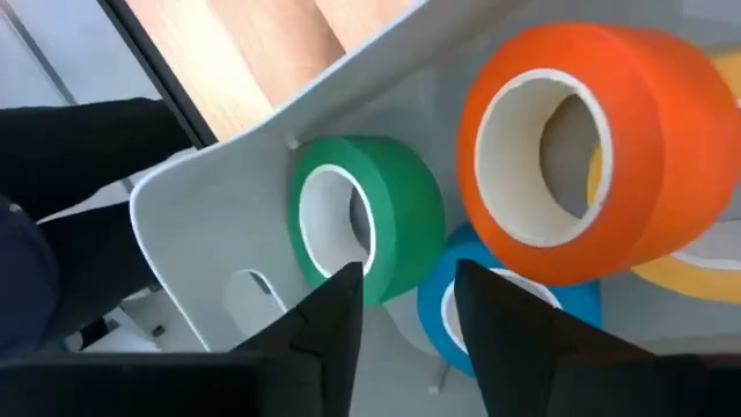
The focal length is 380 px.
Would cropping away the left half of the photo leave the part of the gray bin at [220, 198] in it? no
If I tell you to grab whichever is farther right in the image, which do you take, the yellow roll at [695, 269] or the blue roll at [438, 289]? the yellow roll
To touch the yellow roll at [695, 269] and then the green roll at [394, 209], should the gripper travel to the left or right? left
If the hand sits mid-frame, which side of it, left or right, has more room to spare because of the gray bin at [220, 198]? right
